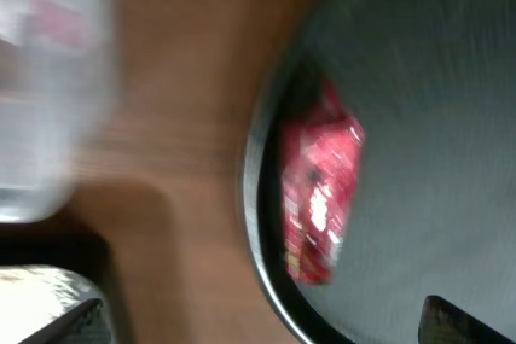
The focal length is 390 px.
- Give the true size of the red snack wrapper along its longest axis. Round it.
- 11 centimeters.
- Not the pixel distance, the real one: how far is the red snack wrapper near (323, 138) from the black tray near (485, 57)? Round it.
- 10 centimeters.
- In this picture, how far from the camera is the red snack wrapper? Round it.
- 18 centimeters.
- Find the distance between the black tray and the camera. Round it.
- 20 centimeters.
